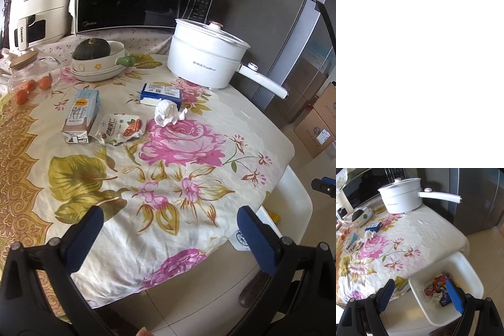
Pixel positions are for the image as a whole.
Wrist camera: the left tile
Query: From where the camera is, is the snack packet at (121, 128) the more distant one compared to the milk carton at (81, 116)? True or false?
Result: true
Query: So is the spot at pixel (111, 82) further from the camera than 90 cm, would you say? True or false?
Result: false
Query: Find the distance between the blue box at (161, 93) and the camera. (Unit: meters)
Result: 0.321 m
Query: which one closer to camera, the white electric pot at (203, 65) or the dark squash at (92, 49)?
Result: the dark squash
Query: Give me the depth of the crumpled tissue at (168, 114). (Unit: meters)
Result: 0.290 m
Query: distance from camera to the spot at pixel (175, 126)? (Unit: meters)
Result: 0.311 m
